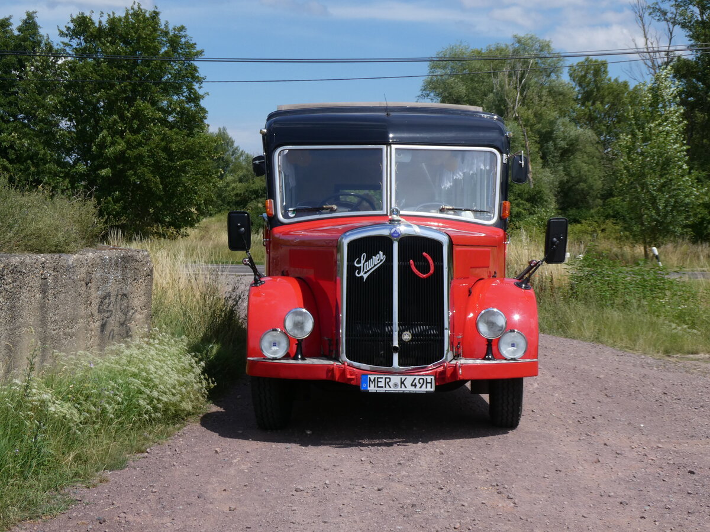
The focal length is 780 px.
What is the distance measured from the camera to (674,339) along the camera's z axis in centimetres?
1046

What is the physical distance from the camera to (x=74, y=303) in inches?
267

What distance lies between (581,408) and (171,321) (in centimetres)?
496

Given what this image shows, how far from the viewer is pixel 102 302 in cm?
734

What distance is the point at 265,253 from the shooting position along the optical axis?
7648 millimetres

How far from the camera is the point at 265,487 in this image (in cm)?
476

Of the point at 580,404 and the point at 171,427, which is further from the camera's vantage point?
the point at 580,404

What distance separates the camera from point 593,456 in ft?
18.3

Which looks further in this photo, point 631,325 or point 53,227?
point 631,325

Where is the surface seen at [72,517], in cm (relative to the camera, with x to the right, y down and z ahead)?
(-152, 135, 417)

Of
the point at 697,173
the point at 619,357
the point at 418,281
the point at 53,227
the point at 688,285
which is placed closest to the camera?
the point at 418,281

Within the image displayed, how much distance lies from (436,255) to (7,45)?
3719 centimetres

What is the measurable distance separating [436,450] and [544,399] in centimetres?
217

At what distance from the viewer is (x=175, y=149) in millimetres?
27625

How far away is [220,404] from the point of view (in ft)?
23.5

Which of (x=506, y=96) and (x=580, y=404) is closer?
(x=580, y=404)

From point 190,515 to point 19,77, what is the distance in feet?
117

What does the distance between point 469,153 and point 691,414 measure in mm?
3091

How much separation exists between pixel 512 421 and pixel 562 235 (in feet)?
5.33

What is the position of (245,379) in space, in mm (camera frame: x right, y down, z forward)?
(-1179, 1224, 8336)

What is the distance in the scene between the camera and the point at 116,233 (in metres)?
12.4

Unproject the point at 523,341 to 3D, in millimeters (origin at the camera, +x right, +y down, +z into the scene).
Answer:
(1289, 575, 5918)

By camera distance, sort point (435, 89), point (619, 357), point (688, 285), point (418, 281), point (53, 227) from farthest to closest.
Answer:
point (435, 89) → point (688, 285) → point (619, 357) → point (53, 227) → point (418, 281)
